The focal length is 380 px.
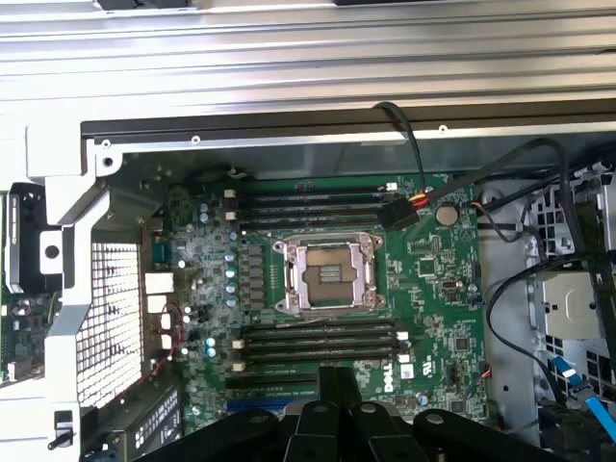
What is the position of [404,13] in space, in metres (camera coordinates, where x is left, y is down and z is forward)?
(-0.101, -0.230, 0.390)

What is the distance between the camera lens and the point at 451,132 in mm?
211

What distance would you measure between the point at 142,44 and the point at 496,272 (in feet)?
1.393

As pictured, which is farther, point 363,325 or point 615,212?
point 363,325

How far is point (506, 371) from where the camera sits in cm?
36.6

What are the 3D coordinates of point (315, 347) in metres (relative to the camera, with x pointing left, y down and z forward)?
(-0.007, 0.105, 0.354)

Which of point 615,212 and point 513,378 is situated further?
point 513,378

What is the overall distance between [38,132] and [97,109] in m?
0.200

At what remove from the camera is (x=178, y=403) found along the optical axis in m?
0.342

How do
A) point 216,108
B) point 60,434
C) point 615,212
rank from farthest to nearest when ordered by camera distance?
point 216,108 → point 615,212 → point 60,434

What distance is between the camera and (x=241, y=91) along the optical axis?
384mm

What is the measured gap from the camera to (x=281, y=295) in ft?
1.172

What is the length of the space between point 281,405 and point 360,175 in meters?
0.225

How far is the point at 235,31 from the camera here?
0.388 m

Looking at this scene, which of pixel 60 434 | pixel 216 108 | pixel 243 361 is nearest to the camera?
pixel 60 434

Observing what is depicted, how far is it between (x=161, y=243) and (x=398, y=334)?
0.234m

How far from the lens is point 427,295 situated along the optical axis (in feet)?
1.172

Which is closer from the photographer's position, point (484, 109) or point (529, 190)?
point (484, 109)

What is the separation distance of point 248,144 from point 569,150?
23.2 centimetres

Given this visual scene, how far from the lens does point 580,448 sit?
290 mm

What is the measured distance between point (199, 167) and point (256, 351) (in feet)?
0.569

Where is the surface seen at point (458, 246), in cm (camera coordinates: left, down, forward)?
(-14.4, 1.1, 35.9)

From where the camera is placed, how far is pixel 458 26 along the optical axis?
1.276 ft
